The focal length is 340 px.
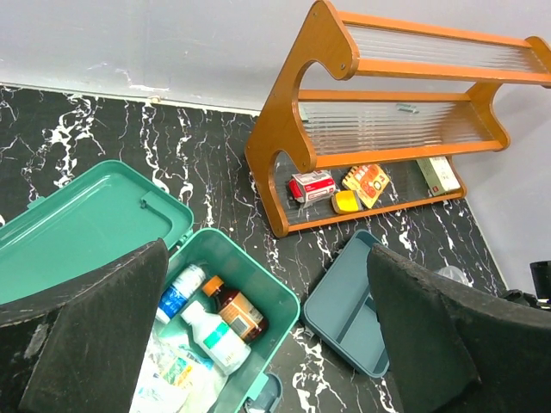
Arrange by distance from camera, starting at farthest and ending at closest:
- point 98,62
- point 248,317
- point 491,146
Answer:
point 491,146, point 98,62, point 248,317

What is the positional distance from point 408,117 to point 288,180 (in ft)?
0.808

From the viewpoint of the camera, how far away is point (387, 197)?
0.718m

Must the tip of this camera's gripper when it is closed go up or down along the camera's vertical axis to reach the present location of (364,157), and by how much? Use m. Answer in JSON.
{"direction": "up", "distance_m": 0.097}

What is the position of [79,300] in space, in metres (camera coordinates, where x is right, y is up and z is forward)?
(-0.048, -0.023, 0.084)

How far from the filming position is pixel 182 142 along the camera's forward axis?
0.600 meters

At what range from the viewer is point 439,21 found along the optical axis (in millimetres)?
614

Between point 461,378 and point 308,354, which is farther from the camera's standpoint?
point 308,354

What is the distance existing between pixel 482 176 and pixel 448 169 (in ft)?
0.408

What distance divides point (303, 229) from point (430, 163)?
370 millimetres

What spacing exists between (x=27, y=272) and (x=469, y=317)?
0.424 m

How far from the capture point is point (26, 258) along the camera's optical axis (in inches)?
14.59

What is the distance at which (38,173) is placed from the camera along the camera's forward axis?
0.486 meters

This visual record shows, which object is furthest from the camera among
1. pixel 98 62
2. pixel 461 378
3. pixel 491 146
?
pixel 491 146

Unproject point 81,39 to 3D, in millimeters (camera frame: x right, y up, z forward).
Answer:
(-292, 264, 518)

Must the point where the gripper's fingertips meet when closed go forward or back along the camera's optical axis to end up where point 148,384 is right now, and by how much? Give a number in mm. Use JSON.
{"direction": "forward", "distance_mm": 204}

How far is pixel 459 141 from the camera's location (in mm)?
642

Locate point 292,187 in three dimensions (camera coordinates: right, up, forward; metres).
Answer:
(0.042, 0.039, 0.615)

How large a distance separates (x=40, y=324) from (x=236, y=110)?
650mm

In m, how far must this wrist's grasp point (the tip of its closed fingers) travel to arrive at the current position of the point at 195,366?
0.304

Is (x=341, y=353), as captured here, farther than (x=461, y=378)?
Yes

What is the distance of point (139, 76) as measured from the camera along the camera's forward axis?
0.595 metres

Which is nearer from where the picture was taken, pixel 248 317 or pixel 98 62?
pixel 248 317

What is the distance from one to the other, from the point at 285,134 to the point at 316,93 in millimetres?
95

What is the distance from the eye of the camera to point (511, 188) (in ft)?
2.496

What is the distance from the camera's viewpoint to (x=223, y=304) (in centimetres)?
45.4

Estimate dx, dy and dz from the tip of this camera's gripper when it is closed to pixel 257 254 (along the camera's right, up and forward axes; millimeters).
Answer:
(-17, -55, 402)
